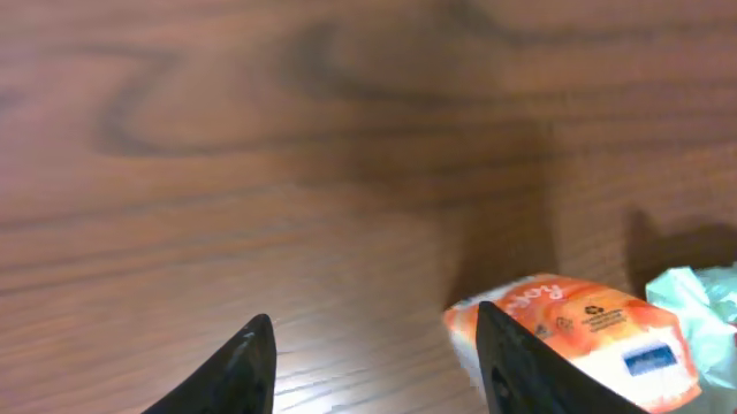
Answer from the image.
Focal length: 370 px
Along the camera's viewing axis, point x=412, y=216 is 7.0 in out.
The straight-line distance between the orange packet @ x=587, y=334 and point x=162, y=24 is 8.6 in.
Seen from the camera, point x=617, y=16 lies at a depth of 7.1 in.
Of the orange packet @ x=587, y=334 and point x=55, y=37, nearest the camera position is the orange packet @ x=587, y=334.
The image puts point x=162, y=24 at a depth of 7.0 in.
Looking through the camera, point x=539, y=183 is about 7.0 in away.
